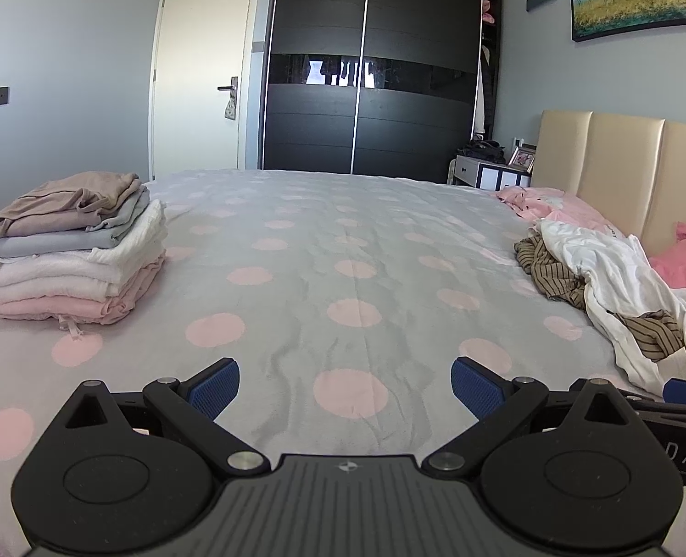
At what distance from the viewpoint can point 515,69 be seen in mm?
1887

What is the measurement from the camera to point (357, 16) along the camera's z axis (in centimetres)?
197.8

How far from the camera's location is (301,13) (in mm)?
1967

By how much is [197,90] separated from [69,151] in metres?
1.12

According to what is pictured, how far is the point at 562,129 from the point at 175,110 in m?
2.61

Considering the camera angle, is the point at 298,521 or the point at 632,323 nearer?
the point at 298,521

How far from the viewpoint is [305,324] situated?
0.42 m

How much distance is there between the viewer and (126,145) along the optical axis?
2.00m

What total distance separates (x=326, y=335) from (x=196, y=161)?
2508mm

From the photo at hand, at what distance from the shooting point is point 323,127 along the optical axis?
2362 mm

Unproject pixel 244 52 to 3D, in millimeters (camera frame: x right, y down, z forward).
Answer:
(-730, -1662, 2049)

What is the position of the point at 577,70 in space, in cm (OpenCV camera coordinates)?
(122.2, -109.3, 122.9)

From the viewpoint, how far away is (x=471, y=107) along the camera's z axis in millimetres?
2258

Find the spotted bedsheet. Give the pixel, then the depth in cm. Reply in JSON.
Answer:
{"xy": [346, 267], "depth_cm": 58.9}

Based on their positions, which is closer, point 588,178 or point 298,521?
point 298,521

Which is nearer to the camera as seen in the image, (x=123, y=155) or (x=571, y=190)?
(x=571, y=190)

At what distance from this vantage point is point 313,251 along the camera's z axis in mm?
643

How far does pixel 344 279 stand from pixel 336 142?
2.12 meters
